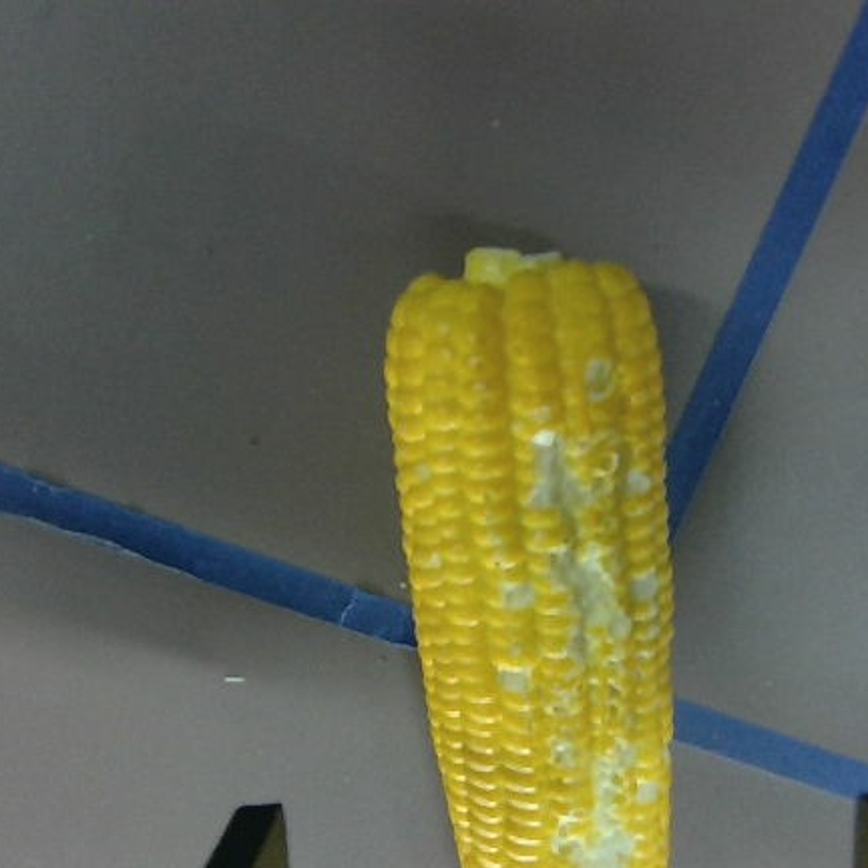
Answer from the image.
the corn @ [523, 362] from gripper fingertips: 3.1 inches.
